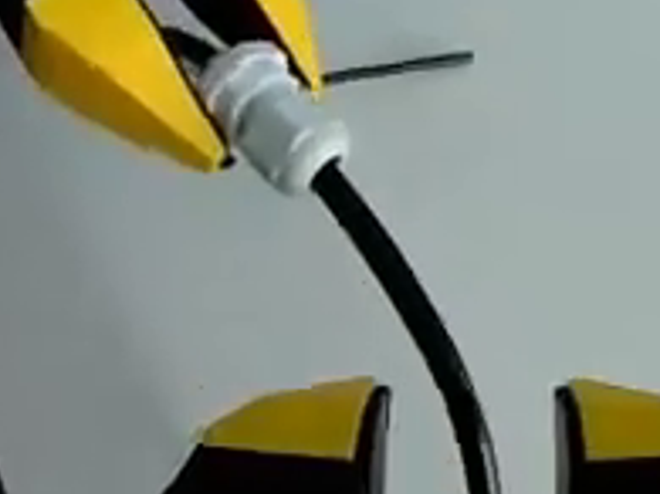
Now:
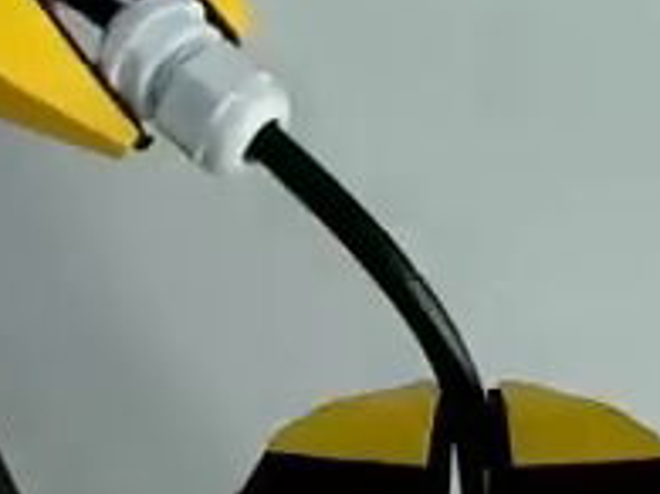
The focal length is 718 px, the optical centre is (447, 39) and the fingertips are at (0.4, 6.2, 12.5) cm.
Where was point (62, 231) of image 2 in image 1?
[69, 219]
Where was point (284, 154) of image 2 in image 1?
[337, 187]
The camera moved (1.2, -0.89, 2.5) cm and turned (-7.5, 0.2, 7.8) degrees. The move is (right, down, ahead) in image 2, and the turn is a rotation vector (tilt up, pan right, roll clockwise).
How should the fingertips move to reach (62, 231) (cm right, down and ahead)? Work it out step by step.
Same point in image 1: (69, 219)
Lens distortion: too large to triangulate
Estimated depth: about 28.4 cm
Right of the camera: about -17.5 cm
Down from the camera: about 8.7 cm
Offset = (right, down, depth) - fingertips = (-17.5, 8.7, 28.4) - (0.4, 6.2, 12.5) = (-17.9, 2.5, 15.9) cm
Between the fingers? no
